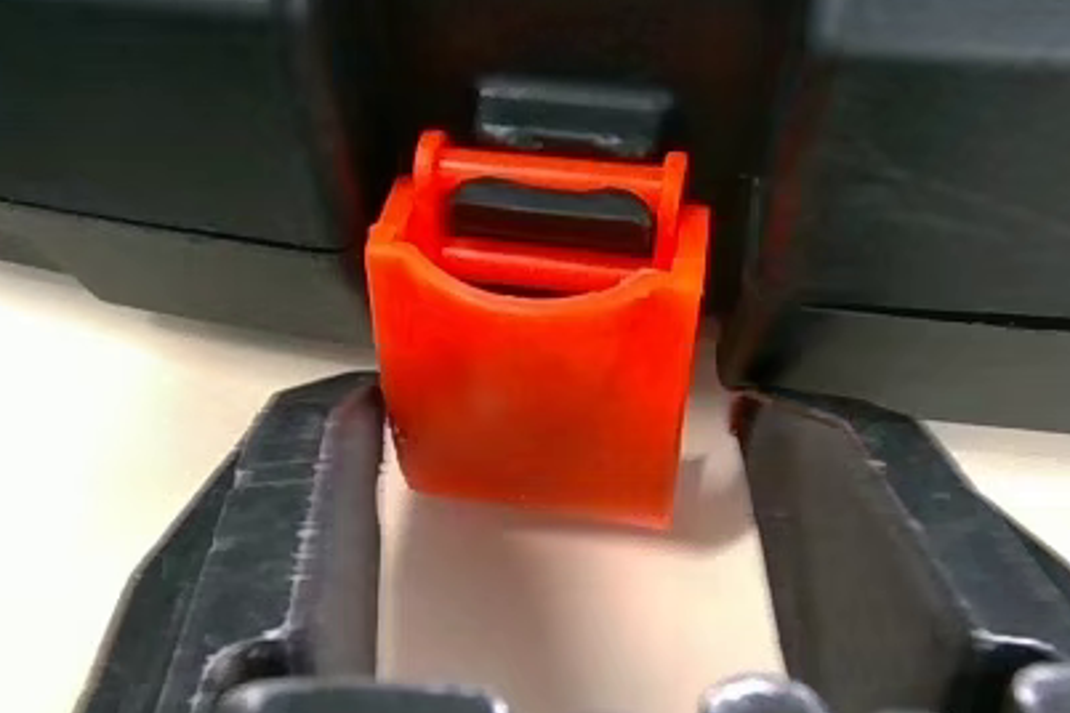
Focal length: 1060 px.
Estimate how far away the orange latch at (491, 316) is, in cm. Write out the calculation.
Actual span ≈ 2.6 cm
Opposite edges: (370, 300), (694, 344)
Span in the image = √((694 − 370)² + (344 − 300)²) = 327 px
Distance = focal length × actual span / span in the image = 1060 × 2.6 / 327 = 8.4 cm
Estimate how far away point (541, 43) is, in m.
0.078
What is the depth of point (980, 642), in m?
0.063
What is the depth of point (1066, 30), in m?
0.061
